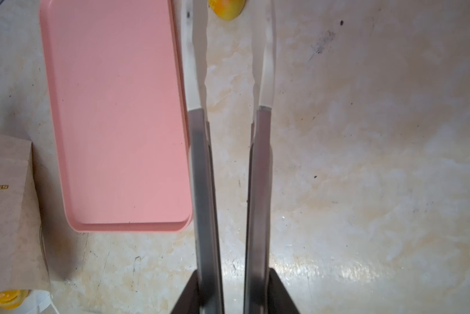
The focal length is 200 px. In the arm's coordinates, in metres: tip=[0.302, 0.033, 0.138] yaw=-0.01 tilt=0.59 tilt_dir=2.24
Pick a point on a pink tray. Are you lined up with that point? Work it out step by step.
Pink tray: pixel (114, 77)
Going straight down, the gripper lands at: (229, 283)
Error right in the picture ~ -0.233 m
Error up in the picture ~ 0.178 m
Picture right, in the arm's axes = (cos(yaw), sin(yaw)) = (cos(-0.01), sin(-0.01)) = (1.000, -0.010)
Picture up, in the arm's axes = (-sin(yaw), cos(yaw)) = (0.010, 1.000)
Move = error right * picture right + error up * picture up = -0.233 * (1.000, -0.010) + 0.178 * (0.010, 1.000) = (-0.231, 0.180) m
Target = tip + move = (0.302, 0.033) + (-0.231, 0.180) = (0.071, 0.213) m
Length of the move = sqrt((-0.231)**2 + 0.180**2) = 0.293 m
Lined up (within 0.02 m)? 0.293 >= 0.02, so no
